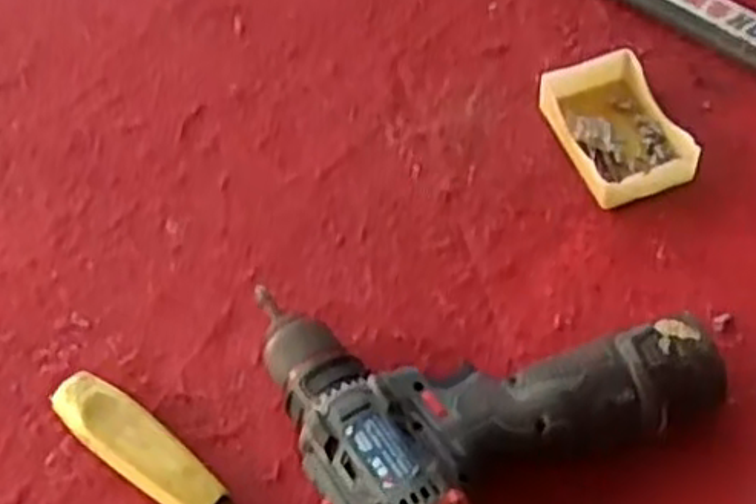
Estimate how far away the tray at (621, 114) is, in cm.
61.8
